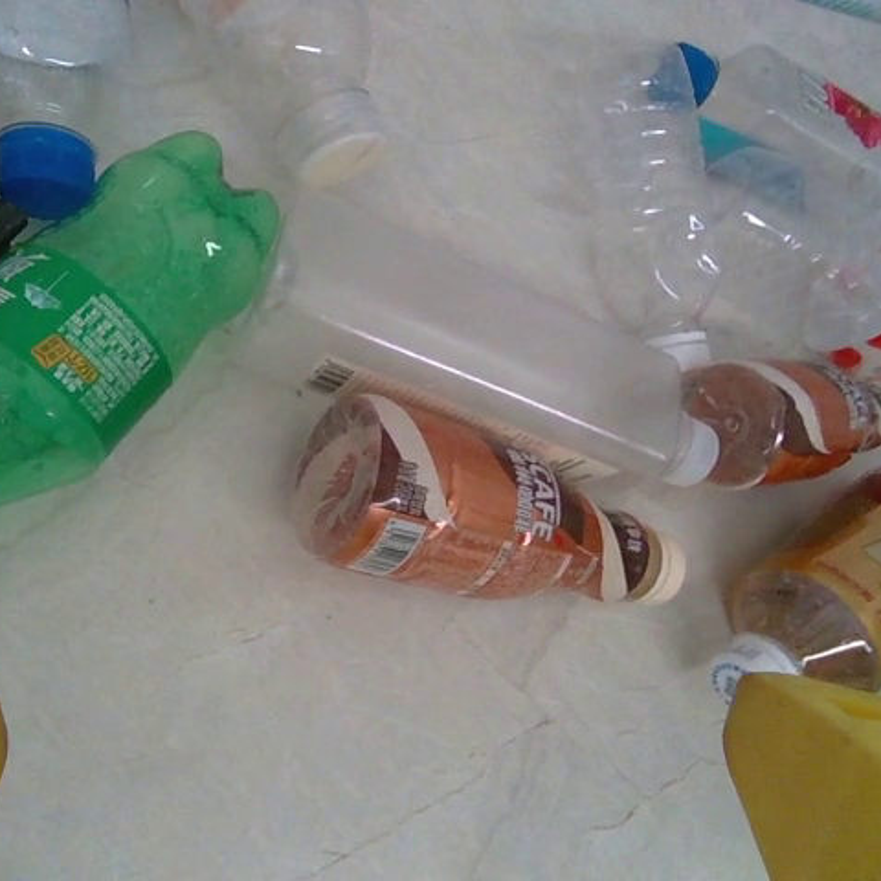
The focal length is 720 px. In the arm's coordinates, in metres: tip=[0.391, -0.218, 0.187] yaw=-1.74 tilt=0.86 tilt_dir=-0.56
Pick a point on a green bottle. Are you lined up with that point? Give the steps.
Green bottle: pixel (44, 362)
Going straight down, the gripper lands at: (155, 697)
Gap right in the picture ≈ -0.046 m
Gap up in the picture ≈ 0.083 m
Picture right, in the arm's axes = (cos(yaw), sin(yaw)) = (cos(-1.74), sin(-1.74)) = (-0.168, -0.986)
Picture up, in the arm's axes = (-sin(yaw), cos(yaw)) = (0.986, -0.168)
Move = gap right × picture right + gap up × picture up = -0.046 × (-0.168, -0.986) + 0.083 × (0.986, -0.168) = (0.090, 0.031) m
New position = tip + move = (0.391, -0.218) + (0.090, 0.031) = (0.481, -0.187) m
Distance to move = √(0.090² + 0.031²) = 0.095 m
Lined up (within 0.02 m)? 0.095 ≥ 0.02, so no
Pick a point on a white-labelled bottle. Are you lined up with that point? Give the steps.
White-labelled bottle: pixel (379, 311)
Going straight down, the gripper lands at: (155, 697)
Gap right in the picture ≈ 0.053 m
Gap up in the picture ≈ 0.122 m
Picture right, in the arm's axes = (cos(yaw), sin(yaw)) = (cos(-1.74), sin(-1.74)) = (-0.168, -0.986)
Picture up, in the arm's axes = (-sin(yaw), cos(yaw)) = (0.986, -0.168)
Move = gap right × picture right + gap up × picture up = 0.053 × (-0.168, -0.986) + 0.122 × (0.986, -0.168) = (0.111, -0.073) m
New position = tip + move = (0.391, -0.218) + (0.111, -0.073) = (0.502, -0.291) m
Distance to move = √(0.111² + (-0.073)²) = 0.133 m
Lined up (within 0.02 m)? 0.133 ≥ 0.02, so no
